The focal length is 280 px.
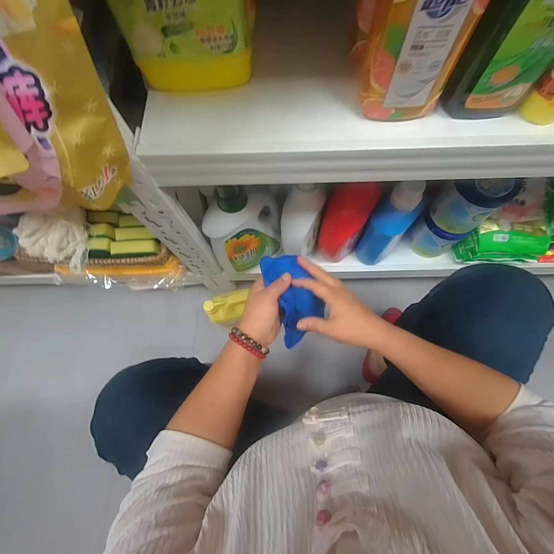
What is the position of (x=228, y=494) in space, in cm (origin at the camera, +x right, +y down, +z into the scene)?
(-4.7, 21.4, 27.0)

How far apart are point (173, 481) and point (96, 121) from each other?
1.243ft

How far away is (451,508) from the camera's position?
0.181 meters

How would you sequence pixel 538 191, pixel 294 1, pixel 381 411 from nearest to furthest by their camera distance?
pixel 381 411 → pixel 294 1 → pixel 538 191

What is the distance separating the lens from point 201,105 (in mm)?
394

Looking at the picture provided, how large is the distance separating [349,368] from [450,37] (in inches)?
29.99

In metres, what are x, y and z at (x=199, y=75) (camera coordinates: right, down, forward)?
(-0.097, -0.257, 0.363)

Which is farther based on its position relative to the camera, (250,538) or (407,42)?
(407,42)

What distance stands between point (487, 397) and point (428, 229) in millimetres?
446

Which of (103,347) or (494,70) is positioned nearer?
(494,70)

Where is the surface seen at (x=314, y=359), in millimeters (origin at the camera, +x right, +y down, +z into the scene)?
(119, 257, 845)

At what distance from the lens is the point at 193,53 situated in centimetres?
34.1

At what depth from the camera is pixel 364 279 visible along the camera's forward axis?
890 millimetres

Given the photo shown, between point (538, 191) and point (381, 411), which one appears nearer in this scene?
point (381, 411)

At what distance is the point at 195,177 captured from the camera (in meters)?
0.431

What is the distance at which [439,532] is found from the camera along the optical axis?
183 mm

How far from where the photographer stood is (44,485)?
0.832 metres

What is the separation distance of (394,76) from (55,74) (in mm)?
308

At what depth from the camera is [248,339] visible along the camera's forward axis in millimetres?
404

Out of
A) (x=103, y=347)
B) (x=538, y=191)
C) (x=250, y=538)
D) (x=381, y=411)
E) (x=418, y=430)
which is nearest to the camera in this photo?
(x=250, y=538)

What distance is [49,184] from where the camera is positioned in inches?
10.31

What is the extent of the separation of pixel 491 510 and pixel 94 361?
3.478ft

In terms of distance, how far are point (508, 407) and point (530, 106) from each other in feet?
1.185
